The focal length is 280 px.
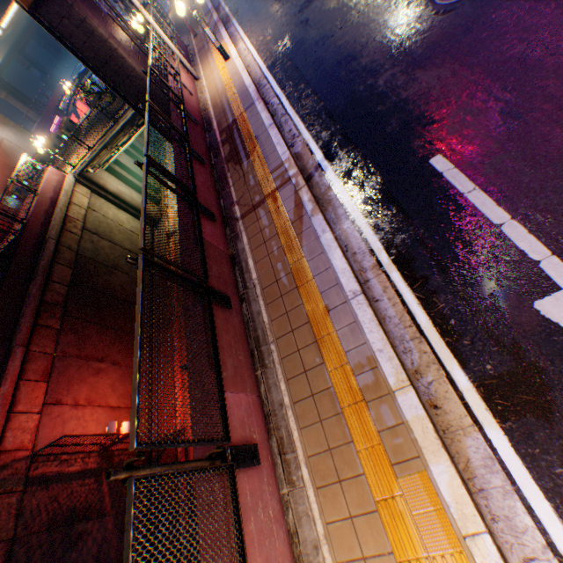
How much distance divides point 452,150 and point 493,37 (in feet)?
7.96

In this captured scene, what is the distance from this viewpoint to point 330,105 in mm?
6703

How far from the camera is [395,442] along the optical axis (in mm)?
3246

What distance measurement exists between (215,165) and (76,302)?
11003 mm

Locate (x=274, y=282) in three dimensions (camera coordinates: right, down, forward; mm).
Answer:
(-138, 24, 5207)

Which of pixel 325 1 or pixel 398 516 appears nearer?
pixel 398 516

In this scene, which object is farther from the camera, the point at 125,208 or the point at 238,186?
the point at 125,208

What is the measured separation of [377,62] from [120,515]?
17.1 meters

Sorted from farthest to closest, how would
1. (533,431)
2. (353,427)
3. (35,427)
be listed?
1. (35,427)
2. (353,427)
3. (533,431)

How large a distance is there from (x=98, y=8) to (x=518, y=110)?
15.6 metres

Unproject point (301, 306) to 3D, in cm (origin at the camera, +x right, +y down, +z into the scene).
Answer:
(33, 42, 468)

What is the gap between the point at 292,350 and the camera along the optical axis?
4445mm

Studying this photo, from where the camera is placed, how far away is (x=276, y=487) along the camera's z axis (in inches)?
144

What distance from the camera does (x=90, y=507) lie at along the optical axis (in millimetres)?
10391

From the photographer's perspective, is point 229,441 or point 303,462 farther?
point 303,462

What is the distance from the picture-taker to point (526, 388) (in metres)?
2.98

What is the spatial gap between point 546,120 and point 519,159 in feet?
2.16

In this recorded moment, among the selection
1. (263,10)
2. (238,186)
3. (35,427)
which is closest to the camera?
(238,186)

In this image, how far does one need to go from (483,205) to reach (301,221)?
2.87 meters

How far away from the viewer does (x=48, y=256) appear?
13.8 m

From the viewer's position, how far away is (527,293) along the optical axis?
3.29m

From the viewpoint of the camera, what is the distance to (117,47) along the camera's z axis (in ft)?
36.6

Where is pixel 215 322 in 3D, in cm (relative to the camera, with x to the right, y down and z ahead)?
(-95, 59, 403)
